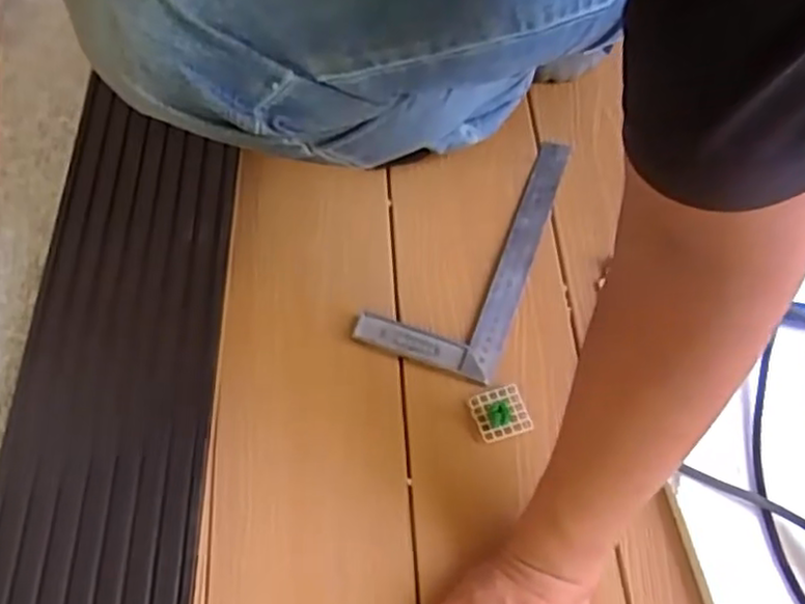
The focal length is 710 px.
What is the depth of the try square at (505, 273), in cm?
65.3
